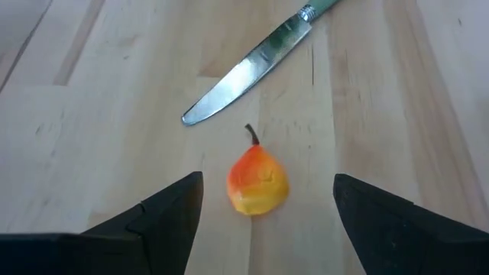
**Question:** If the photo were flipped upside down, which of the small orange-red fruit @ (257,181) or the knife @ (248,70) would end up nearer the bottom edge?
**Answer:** the knife

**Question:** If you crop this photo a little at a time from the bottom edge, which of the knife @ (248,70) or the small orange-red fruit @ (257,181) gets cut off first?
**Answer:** the small orange-red fruit

